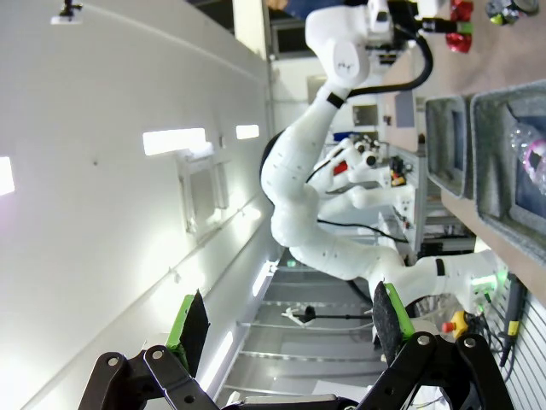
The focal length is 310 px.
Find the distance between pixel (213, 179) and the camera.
348.4 centimetres

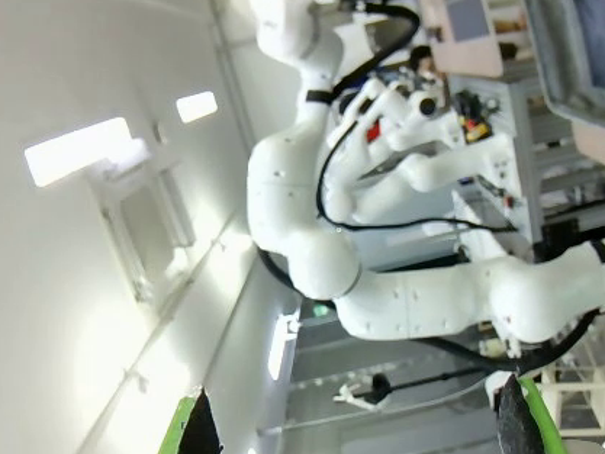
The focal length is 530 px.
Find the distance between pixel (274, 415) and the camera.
429.4 centimetres

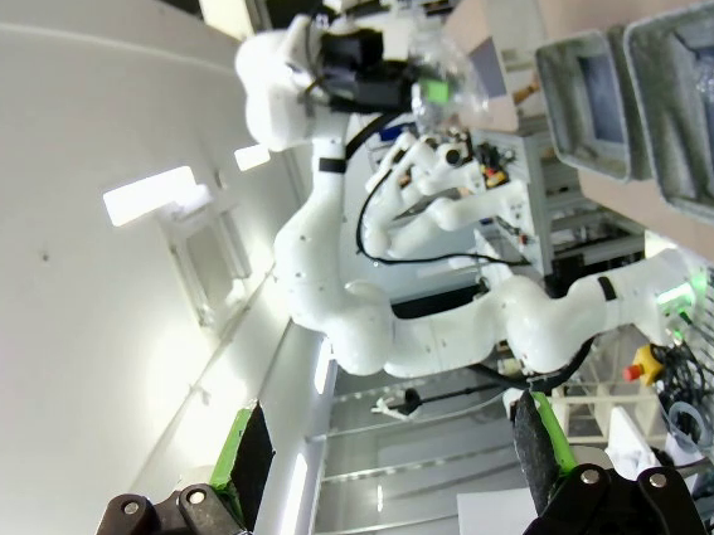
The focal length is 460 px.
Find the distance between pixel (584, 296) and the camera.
78.5 centimetres

